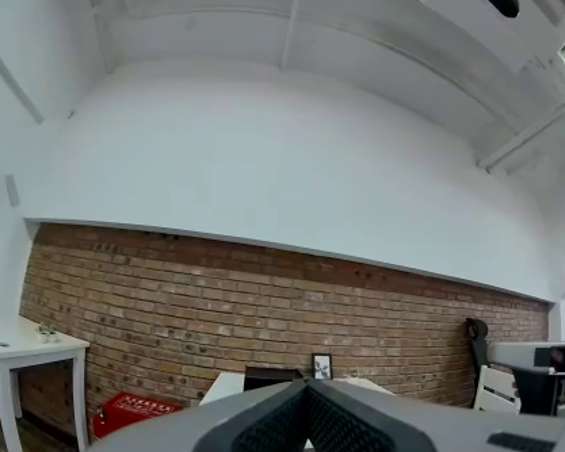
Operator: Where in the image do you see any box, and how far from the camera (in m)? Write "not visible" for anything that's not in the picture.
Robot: (264, 379), 0.641 metres
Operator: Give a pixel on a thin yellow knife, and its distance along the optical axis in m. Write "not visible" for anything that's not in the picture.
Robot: not visible
